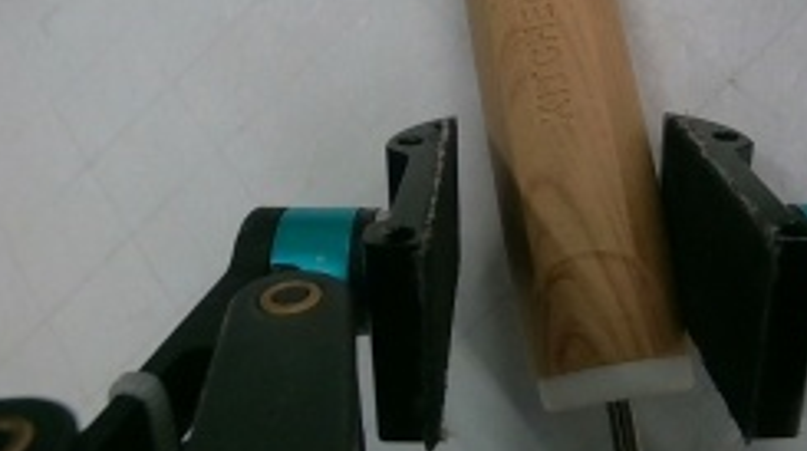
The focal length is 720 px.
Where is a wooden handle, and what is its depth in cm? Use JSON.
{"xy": [571, 159], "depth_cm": 10.4}
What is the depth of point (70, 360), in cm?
13.5
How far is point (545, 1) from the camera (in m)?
0.114
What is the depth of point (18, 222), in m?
0.148
